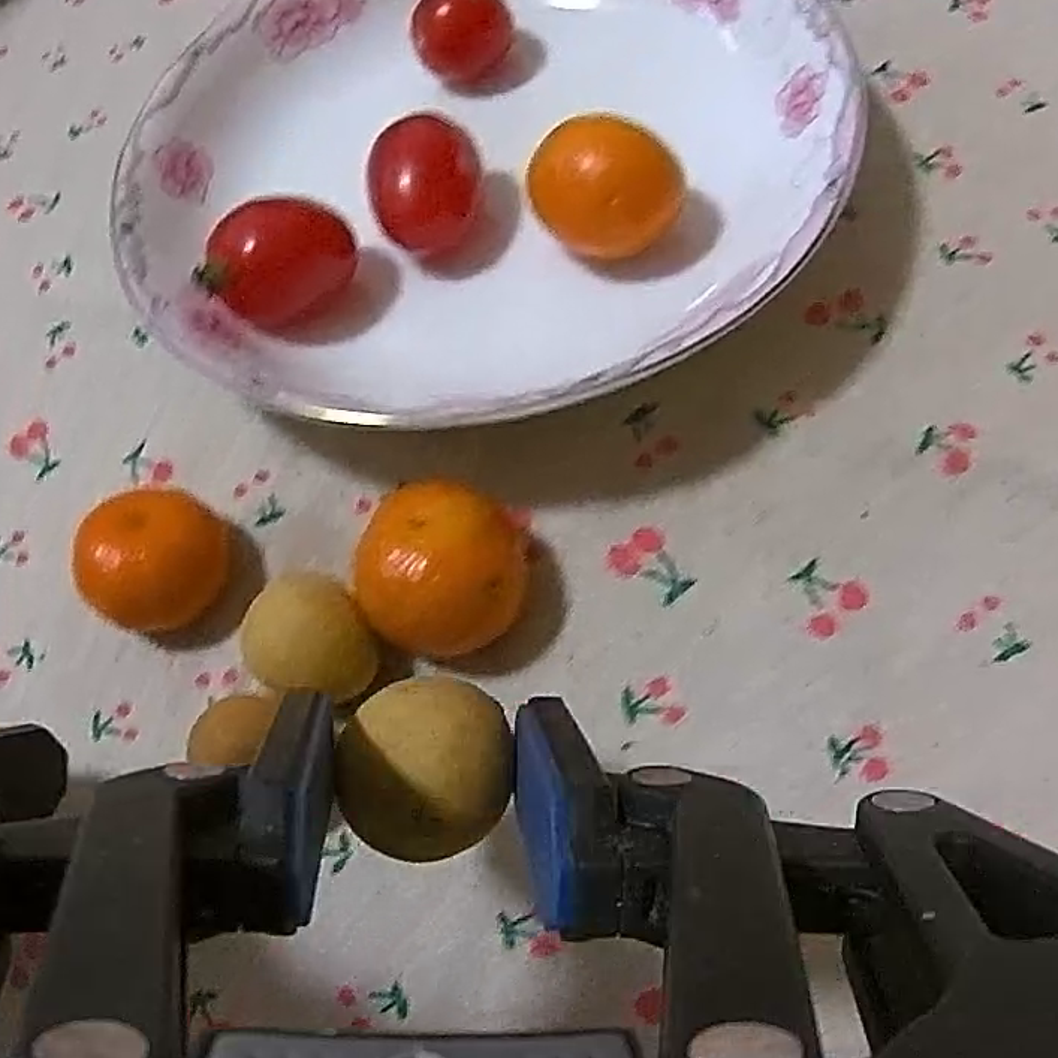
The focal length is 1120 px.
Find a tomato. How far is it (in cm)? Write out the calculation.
Position in the image: (276, 256)
Opposite edges: (223, 217), (334, 300)
Span in the image = √((334 − 223)² + (300 − 217)²) = 139 px
Physical span ≈ 3.2 cm
Depth = focal length × physical span / span in the image = 1120 × 3.2 / 139 = 25.8 cm
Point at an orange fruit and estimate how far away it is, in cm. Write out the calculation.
Position in the image: (443, 567)
Opposite edges: (361, 538), (523, 602)
Span in the image = √((523 − 361)² + (602 − 538)²) = 174 px
Physical span ≈ 3.3 cm
Depth = focal length × physical span / span in the image = 1120 × 3.3 / 174 = 21.2 cm
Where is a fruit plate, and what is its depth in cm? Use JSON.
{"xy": [659, 20], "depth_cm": 28.5}
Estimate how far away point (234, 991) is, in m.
0.199
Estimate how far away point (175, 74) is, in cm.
29.2
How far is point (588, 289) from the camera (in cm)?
25.1
